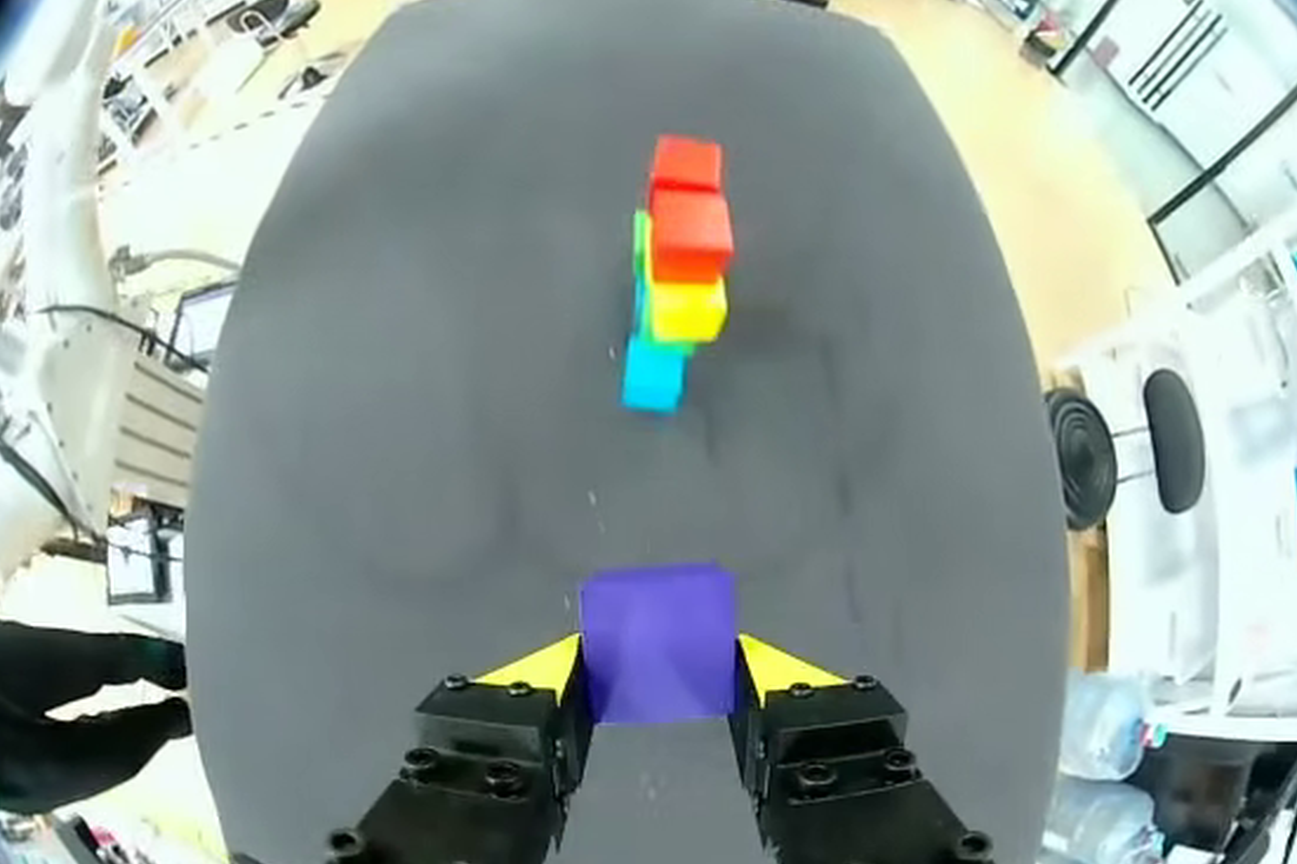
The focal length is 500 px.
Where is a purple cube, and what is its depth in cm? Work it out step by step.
Location: (657, 627)
Edge pixels: (582, 651), (735, 640)
Apparent span = sqrt((735 - 582)^2 + (651 - 640)^2) = 153 px
Actual span: about 3.4 cm
Depth = focal length * actual span / apparent span = 500 * 3.4 / 153 = 11.1 cm
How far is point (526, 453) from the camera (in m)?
0.275
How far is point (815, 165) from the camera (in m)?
0.359
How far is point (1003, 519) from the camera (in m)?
0.308
